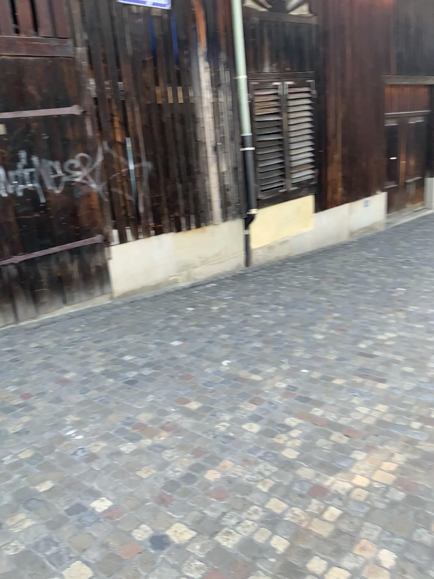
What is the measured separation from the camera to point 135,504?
7.52ft

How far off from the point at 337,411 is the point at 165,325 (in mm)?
2298

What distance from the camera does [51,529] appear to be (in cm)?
213

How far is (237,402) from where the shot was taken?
3.30 meters

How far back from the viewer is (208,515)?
220cm

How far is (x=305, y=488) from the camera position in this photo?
238 cm

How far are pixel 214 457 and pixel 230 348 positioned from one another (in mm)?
1700

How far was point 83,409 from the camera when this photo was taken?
3258 mm

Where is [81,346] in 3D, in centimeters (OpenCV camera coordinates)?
(-127, 54, 447)

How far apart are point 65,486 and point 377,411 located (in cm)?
194

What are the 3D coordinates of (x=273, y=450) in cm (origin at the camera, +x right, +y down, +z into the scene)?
(31, 92, 272)

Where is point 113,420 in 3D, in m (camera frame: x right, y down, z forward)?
(-0.67, 0.85, 3.09)

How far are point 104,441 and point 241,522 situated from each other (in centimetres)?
106

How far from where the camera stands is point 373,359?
13.1 feet

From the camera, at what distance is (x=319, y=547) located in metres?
2.01

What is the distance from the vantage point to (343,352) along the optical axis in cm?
416

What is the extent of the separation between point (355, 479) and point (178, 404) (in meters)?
1.29
